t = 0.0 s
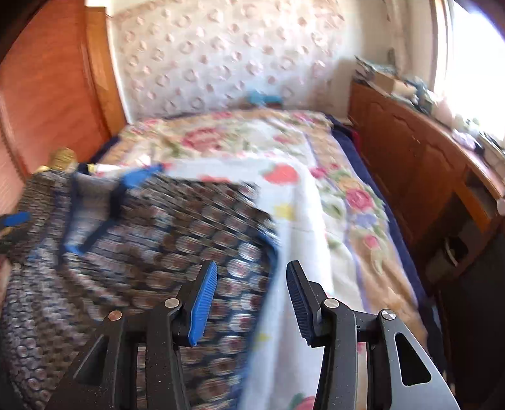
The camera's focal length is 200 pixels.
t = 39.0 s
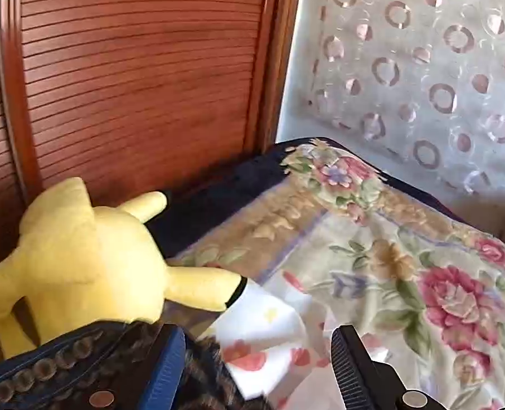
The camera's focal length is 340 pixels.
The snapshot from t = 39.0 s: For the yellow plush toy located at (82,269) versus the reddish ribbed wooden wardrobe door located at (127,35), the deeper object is the reddish ribbed wooden wardrobe door.
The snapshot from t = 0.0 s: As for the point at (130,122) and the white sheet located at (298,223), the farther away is the point at (130,122).
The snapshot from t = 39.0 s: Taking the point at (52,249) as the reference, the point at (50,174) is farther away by 26.2 cm.
